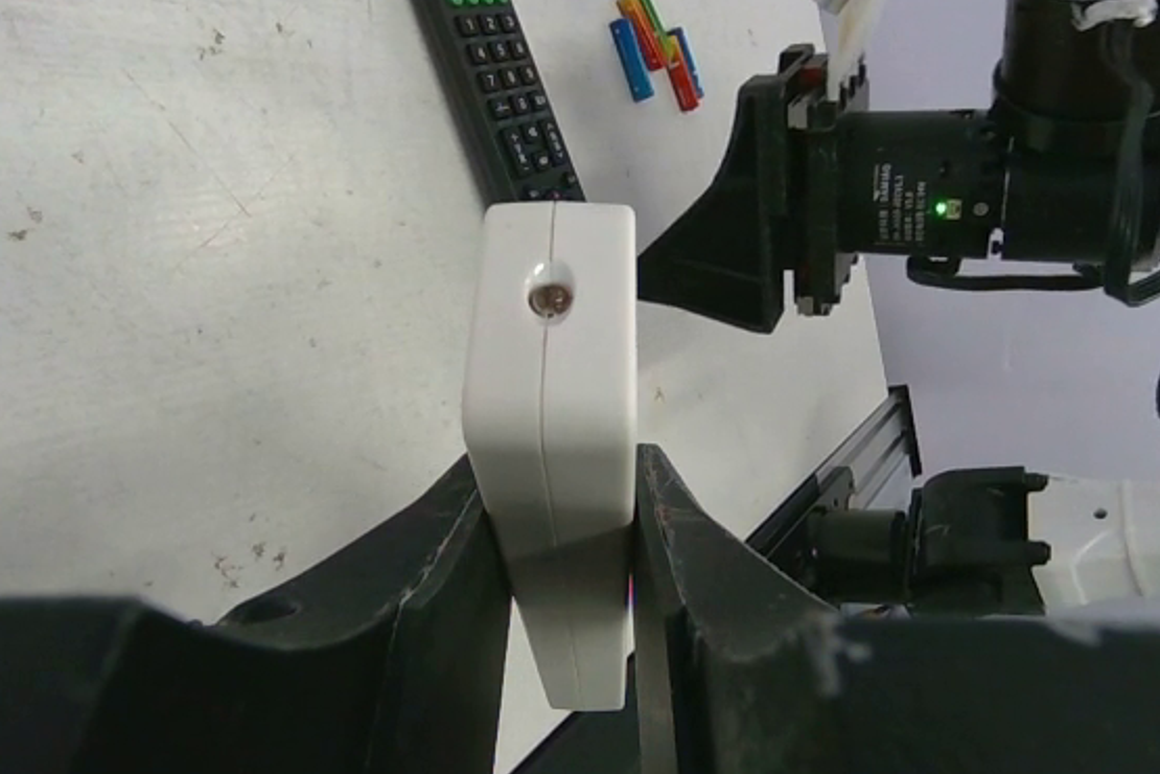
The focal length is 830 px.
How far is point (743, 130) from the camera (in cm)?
30.6
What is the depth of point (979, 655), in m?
0.032
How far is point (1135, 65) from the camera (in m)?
0.240
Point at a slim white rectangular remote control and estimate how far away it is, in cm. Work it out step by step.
Pixel: (552, 354)
Edge pixels: (469, 456), (636, 456)
Size in pixels = 636 - 469 = 167 px
Real size ≈ 2.0 cm
Depth = focal length · real size / size in pixels = 830 · 2.0 / 167 = 9.9 cm
